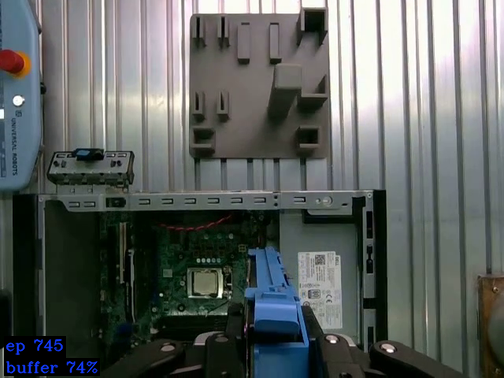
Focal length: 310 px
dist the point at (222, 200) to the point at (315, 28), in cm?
about 32.2 centimetres
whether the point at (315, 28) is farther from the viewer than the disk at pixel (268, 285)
yes
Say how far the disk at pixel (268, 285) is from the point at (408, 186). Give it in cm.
about 38.3 centimetres
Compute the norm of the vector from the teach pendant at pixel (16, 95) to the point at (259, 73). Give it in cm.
about 34.1 centimetres
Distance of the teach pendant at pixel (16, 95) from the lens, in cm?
about 42.7 centimetres
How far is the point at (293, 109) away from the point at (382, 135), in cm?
about 14.2 centimetres
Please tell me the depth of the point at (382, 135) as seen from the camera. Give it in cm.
about 47.0 centimetres
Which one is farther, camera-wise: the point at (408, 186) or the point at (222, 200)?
the point at (408, 186)
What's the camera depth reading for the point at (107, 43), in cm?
about 47.1 centimetres
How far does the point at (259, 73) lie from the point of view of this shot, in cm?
about 45.7 centimetres
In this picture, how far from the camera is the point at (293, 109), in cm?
about 46.1 centimetres
